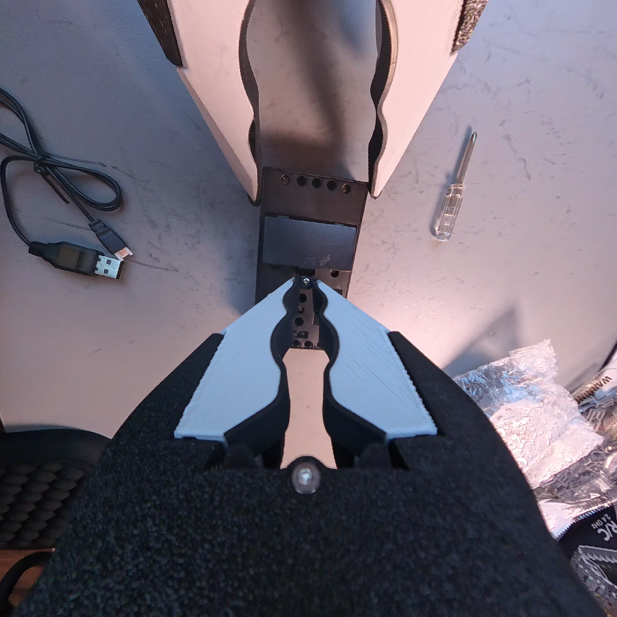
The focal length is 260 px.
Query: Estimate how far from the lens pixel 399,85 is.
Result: Roughly 0.094 m.
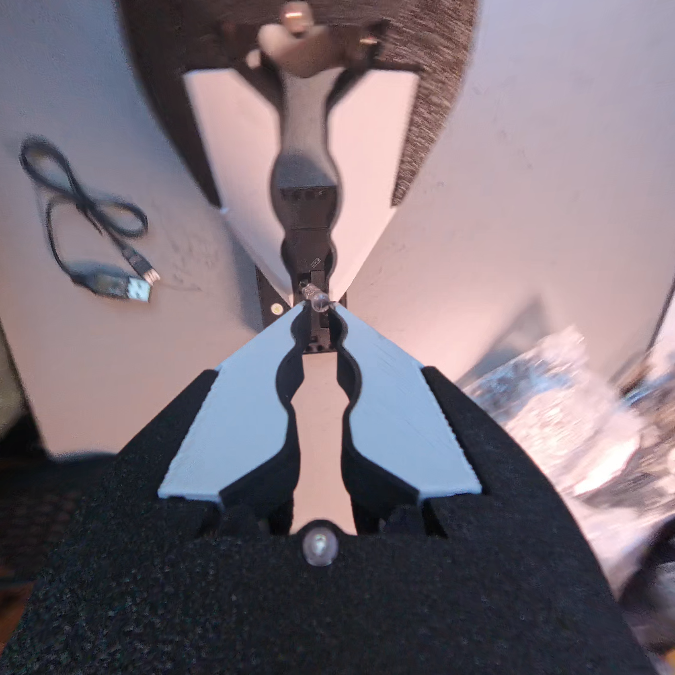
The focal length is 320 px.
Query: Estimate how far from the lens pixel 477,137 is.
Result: Roughly 0.205 m.
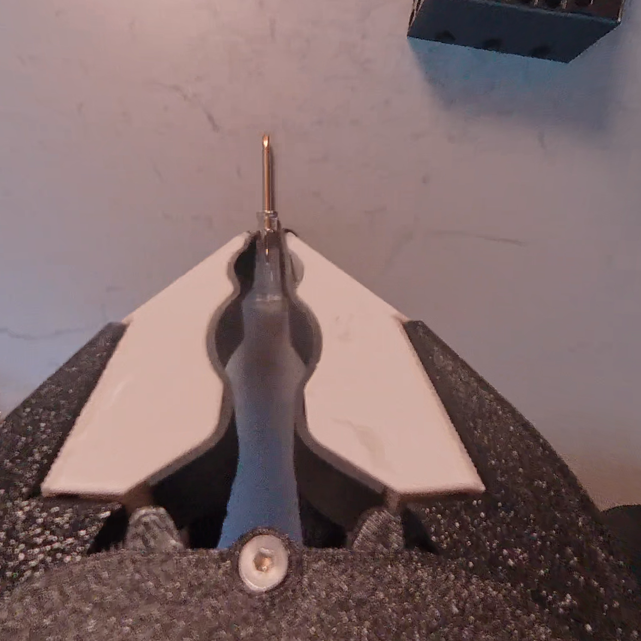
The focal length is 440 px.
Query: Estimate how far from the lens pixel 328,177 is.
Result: Roughly 0.151 m.
